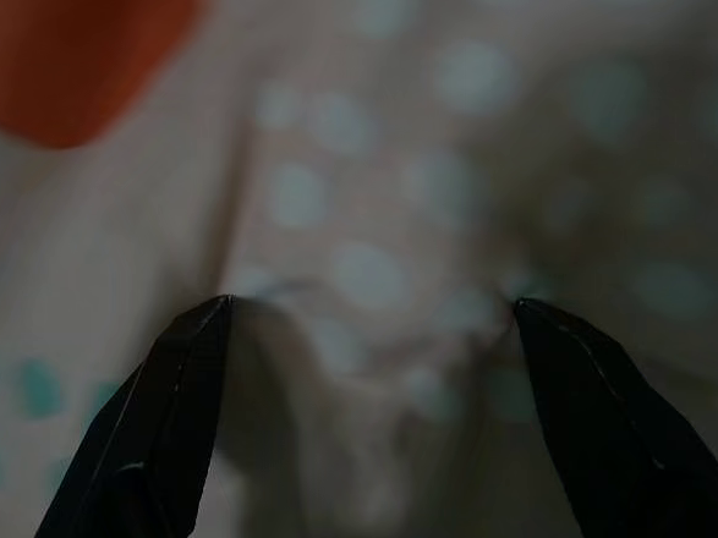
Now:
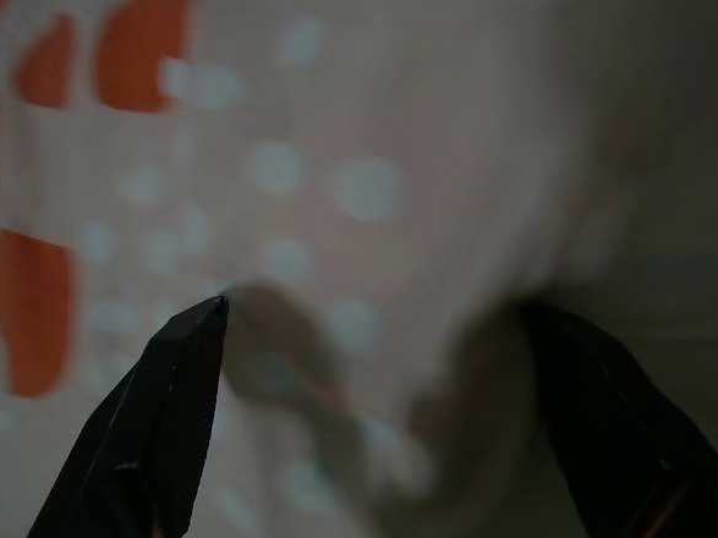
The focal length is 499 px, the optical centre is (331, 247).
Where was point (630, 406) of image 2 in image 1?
on the gripper
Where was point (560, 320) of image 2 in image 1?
on the gripper
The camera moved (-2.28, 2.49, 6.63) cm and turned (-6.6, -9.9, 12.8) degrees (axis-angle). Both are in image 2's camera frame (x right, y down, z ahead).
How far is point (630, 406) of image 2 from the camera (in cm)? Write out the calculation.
In image 1: it moves with the camera, so can't triangulate
Depth by eye ≈ 7.4 cm
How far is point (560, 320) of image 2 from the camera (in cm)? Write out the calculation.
In image 1: it moves with the camera, so can't triangulate
Depth by eye ≈ 8.8 cm
